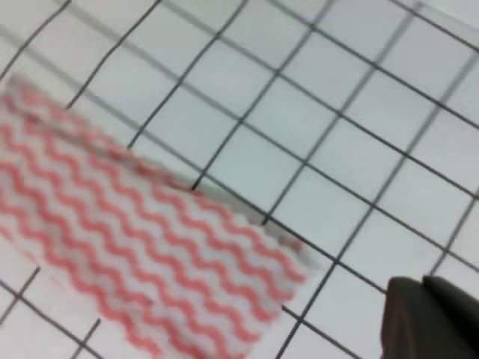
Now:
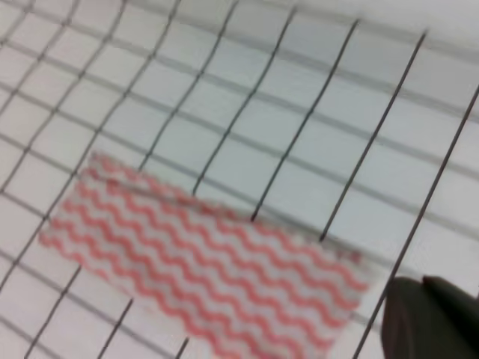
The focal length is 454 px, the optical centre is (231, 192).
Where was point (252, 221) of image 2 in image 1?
[193, 191]
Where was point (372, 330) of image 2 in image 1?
[302, 325]
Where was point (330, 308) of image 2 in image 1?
[264, 297]
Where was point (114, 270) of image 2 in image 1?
[20, 229]
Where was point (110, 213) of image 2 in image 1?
[24, 157]
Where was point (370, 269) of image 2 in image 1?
[310, 260]
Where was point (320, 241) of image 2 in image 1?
[263, 223]
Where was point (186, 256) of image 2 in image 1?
[111, 220]
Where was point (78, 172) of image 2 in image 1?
out of view
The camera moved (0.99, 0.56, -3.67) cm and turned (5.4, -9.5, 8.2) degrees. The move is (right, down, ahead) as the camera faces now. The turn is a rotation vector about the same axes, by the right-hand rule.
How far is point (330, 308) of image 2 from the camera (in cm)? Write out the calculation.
Same point in image 1: (264, 297)
Lens distortion: small
Corrected for the turn = (264, 297) rotated by (-5.4, 9.5, -8.2) degrees = (362, 335)
Disparity in x = 362 − 330 = 32 px
Pixels from centre = 362 − 231 = 131 px
Depth = (focal length × move right − pixels from centre × move ahead) / disparity = (454 × 0.99 − 131 × (-3.67)) / 32 = (449.46 − (-480.77)) / 32 = 930.23 / 32 = 29.1 cm
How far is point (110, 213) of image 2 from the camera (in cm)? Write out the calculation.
Same point in image 1: (24, 157)
Lens distortion: small
Corrected for the turn = (24, 157) rotated by (-5.4, 9.5, -8.2) degrees = (109, 224)
Disparity in y = 224 − 213 = 11 px
Pixels from centre = 224 − 192 = 32 px
Depth = (focal length × move down − pixels from centre × move ahead) / disparity = (454 × 0.56 − 32 × (-3.67)) / 11 = (254.24 − (-117.44)) / 11 = 371.68 / 11 = 33.8 cm
